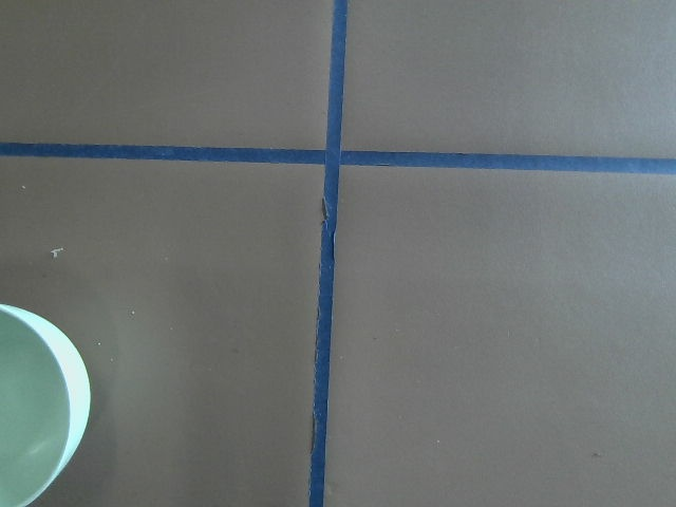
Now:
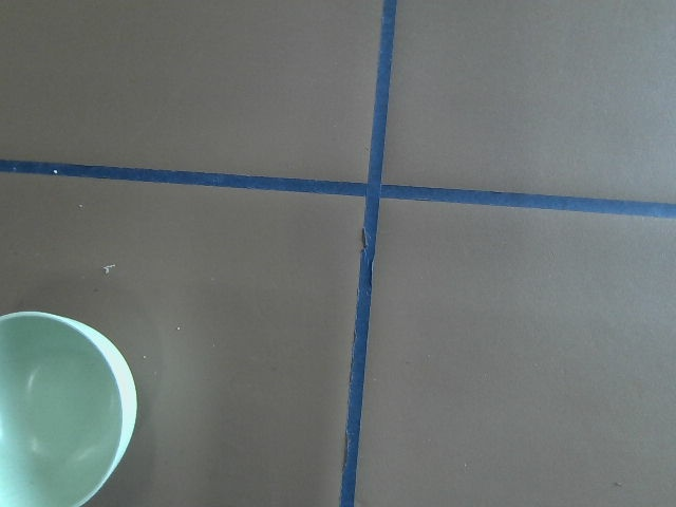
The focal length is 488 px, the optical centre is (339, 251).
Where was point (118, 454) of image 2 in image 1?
[68, 448]
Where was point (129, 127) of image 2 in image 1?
[70, 100]
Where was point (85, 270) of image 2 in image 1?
[31, 256]
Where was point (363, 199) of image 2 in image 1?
[322, 167]
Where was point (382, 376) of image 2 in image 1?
[349, 353]
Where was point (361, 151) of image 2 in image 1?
[318, 116]
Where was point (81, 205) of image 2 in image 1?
[24, 186]
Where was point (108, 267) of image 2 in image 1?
[56, 251]
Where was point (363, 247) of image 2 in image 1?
[324, 218]
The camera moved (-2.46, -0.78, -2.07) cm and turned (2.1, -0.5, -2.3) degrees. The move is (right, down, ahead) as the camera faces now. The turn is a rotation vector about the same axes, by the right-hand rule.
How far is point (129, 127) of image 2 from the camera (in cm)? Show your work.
Same point in image 1: (70, 100)
Lens distortion: small
Corrected for the turn = (70, 100) rotated by (-2.1, 0.5, 2.3) degrees = (84, 110)
Shift in x = 84 - 129 = -45 px
Pixels from centre = 84 - 339 = -255 px
Depth = (focal length * move right - pixels from centre * move ahead) / shift = (488 * (-2.46) - (-255) * (-2.07)) / (-45) = (-1200.48 - 527.85) / (-45) = -1728.33 / (-45) = 38.4 cm
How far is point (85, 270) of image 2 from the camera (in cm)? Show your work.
Same point in image 1: (31, 256)
Lens distortion: small
Corrected for the turn = (31, 256) rotated by (-2.1, 0.5, 2.3) degrees = (36, 262)
Shift in x = 36 - 85 = -49 px
Pixels from centre = 36 - 339 = -303 px
Depth = (focal length * move right - pixels from centre * move ahead) / shift = (488 * (-2.46) - (-303) * (-2.07)) / (-49) = (-1200.48 - 627.21) / (-49) = -1827.69 / (-49) = 37.3 cm
